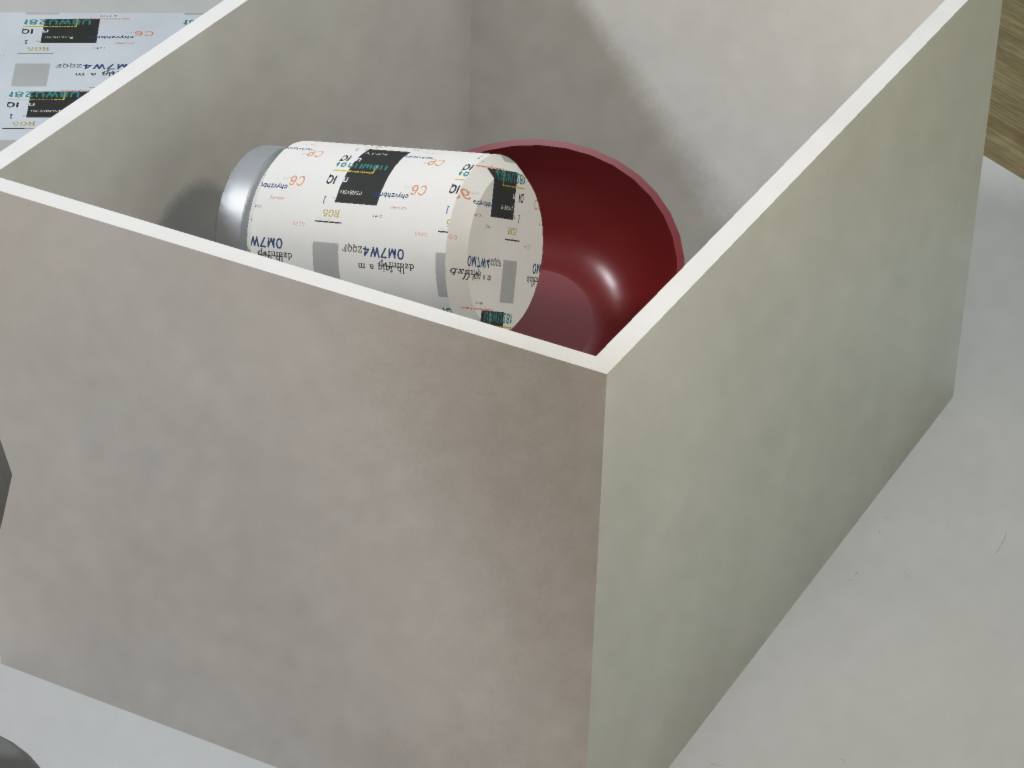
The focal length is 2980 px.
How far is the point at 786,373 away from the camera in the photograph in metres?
1.145

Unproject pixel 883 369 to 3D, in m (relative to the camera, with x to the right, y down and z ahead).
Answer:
(0.157, -0.006, 1.263)

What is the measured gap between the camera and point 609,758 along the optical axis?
1083 mm

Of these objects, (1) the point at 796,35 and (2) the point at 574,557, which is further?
(1) the point at 796,35

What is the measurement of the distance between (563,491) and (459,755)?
0.136 metres

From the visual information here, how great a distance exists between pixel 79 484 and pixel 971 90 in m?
0.418

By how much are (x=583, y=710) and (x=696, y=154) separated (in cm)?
39.5

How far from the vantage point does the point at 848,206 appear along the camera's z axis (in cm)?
115.7

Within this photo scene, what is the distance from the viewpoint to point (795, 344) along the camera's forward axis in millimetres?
1145

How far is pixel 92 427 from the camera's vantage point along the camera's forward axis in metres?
1.102

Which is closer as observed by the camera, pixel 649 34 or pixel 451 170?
pixel 451 170

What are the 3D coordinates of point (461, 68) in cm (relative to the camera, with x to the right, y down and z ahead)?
(-2.4, -14.8, 140.3)

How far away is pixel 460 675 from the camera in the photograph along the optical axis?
107.2 centimetres

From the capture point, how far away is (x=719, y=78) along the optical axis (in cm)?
134.7

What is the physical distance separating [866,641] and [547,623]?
22.4 cm

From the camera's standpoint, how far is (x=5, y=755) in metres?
1.090

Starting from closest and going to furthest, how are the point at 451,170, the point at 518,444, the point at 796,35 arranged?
1. the point at 518,444
2. the point at 451,170
3. the point at 796,35

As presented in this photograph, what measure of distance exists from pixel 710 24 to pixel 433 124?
14.3 centimetres

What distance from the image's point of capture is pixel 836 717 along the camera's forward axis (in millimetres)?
1177

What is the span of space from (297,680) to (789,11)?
1.296 ft

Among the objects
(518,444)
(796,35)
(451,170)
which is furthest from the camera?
(796,35)

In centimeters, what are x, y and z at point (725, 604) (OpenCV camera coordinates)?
(8.3, 8.5, 115.6)
